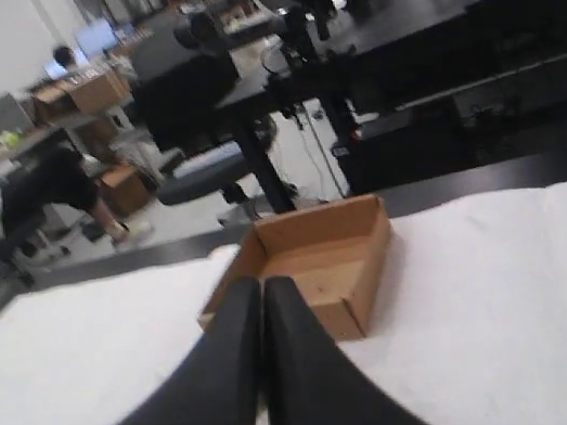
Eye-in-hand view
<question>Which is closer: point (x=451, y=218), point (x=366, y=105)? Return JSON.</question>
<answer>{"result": "point (x=451, y=218)"}</answer>
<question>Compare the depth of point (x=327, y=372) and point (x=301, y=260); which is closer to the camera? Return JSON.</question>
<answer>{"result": "point (x=327, y=372)"}</answer>
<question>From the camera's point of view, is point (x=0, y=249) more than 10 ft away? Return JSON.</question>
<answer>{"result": false}</answer>
